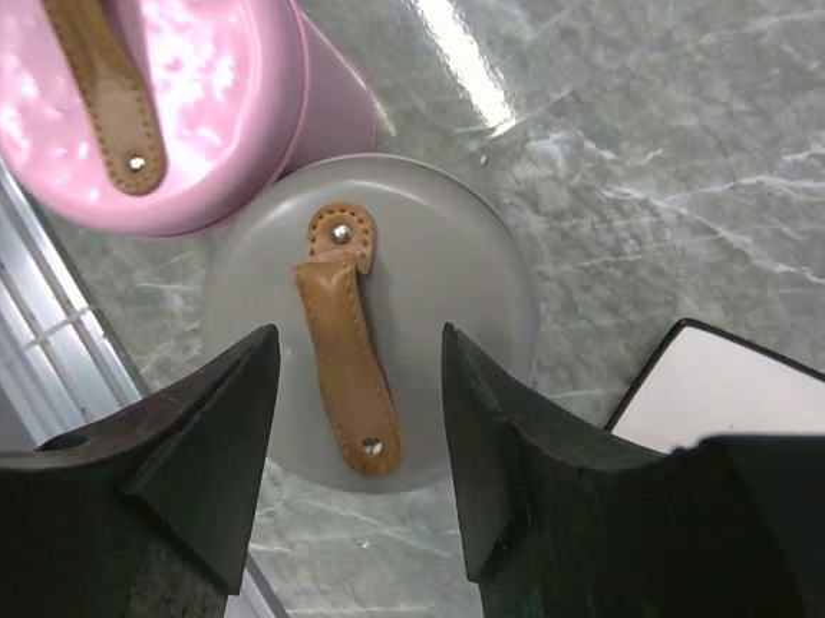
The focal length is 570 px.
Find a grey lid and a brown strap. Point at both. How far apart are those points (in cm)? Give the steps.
Grey lid: pixel (449, 265), depth ≈ 16.0 cm
Brown strap: pixel (342, 230), depth ≈ 16.0 cm
Offset in the image plane ≈ 3.2 cm
Depth offset = 16.0 − 16.0 = 0.0 cm
Straight-line distance = √(offset in the image plane² + depth offset²) = √(3.2² + 0.0²) = 3.2 cm
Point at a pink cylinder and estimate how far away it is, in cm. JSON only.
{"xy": [256, 98], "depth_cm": 16.5}
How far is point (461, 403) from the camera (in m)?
0.110
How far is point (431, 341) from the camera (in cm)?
16.4
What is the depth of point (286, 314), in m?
0.168
